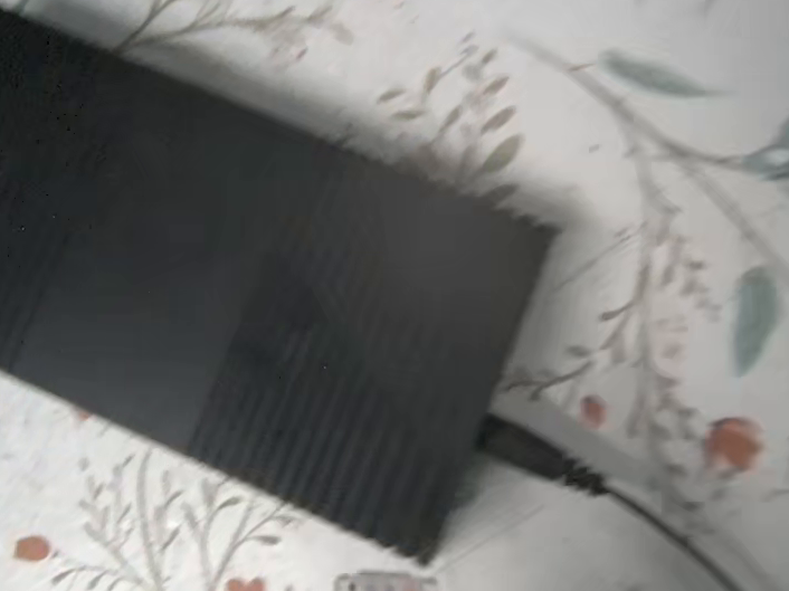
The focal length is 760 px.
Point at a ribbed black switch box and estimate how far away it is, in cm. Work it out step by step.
Location: (252, 293)
Edges: (108, 418), (237, 106)
Apparent size = √((237 - 108)² + (418 - 106)²) = 338 px
True size ≈ 6.4 cm
Distance from the camera = focal length × true size / apparent size = 760 × 6.4 / 338 = 14.4 cm
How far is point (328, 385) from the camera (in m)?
0.145
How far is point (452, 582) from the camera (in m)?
0.164
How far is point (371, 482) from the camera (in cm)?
14.2
